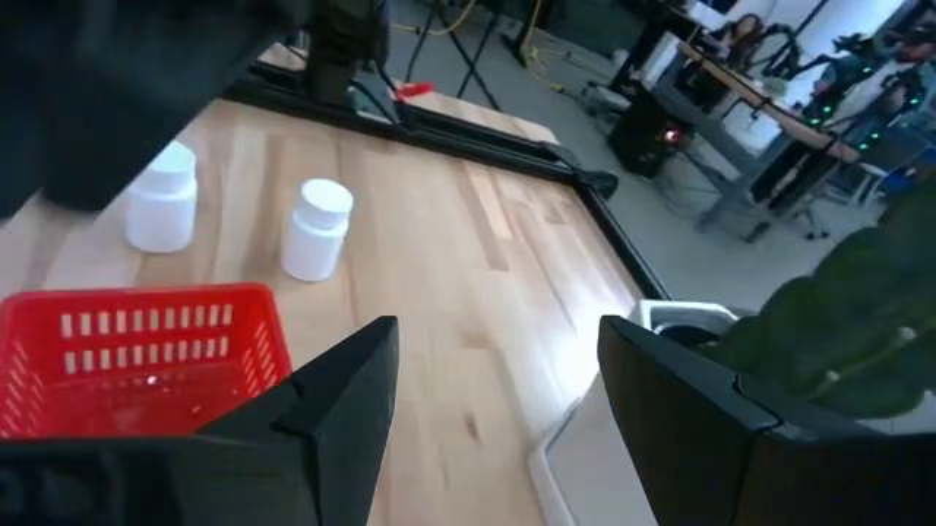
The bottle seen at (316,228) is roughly 1.5 inches across.
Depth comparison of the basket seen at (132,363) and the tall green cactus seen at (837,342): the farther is the basket.
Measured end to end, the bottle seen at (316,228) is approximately 3.0 inches.
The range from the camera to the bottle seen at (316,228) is 13.0 inches.
